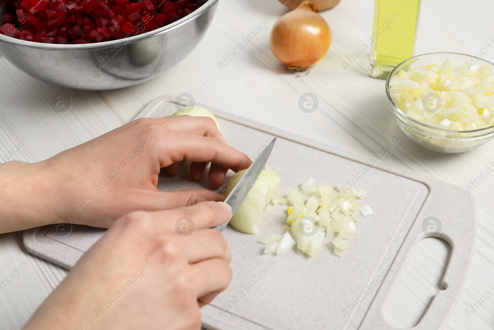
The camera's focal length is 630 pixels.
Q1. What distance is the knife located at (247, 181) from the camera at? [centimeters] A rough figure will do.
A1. 59

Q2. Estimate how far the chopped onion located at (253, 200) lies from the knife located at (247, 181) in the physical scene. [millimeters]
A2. 23

